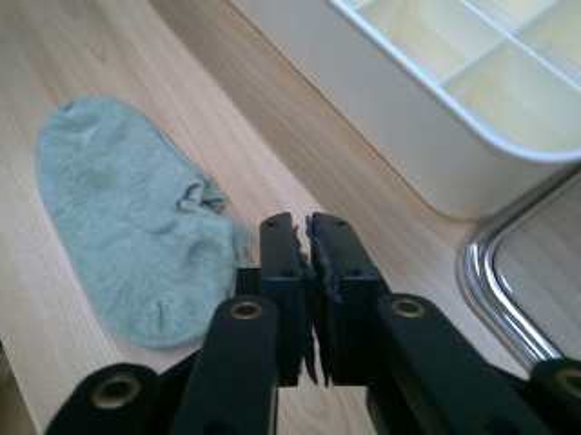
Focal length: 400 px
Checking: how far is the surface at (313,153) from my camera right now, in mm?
220 millimeters.

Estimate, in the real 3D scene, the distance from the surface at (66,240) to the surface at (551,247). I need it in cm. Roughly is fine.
25 centimeters.

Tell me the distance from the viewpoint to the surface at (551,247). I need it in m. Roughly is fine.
0.20 meters.

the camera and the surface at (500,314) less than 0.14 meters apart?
No.

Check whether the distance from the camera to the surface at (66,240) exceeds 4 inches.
Yes.

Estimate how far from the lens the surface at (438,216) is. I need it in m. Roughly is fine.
0.21 meters.

